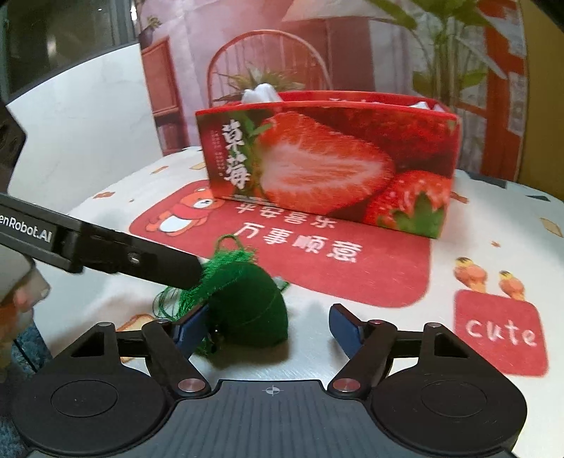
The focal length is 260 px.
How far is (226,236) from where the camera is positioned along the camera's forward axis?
28.4 cm

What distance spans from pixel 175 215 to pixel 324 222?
0.203 metres

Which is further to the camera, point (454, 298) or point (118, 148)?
point (118, 148)

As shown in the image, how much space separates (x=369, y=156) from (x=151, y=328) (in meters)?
0.226

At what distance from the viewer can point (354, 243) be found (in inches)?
9.74

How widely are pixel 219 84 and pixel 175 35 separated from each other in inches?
10.79

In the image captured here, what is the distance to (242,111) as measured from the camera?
0.869 ft

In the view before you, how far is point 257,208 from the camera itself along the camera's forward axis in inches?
13.05

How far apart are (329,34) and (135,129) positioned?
3.112 ft

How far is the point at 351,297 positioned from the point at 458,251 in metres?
0.131

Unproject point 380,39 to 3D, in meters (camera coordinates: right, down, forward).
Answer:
(0.251, -0.465, 0.420)

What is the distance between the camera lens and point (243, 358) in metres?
0.164

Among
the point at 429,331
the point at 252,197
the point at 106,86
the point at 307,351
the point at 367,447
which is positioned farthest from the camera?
the point at 106,86

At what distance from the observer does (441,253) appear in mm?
215

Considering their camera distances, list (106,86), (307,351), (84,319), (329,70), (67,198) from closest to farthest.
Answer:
(307,351) < (84,319) < (329,70) < (106,86) < (67,198)

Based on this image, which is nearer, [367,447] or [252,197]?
[367,447]

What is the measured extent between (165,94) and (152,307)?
902 mm

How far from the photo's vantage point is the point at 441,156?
18.6 cm

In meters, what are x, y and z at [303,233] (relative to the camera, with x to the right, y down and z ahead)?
(0.035, -0.013, 0.275)

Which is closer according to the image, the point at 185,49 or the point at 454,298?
the point at 454,298

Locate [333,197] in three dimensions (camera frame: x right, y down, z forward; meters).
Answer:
(0.068, -0.051, 0.272)

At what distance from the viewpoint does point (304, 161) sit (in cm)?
26.5

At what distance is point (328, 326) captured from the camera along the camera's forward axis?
0.175m
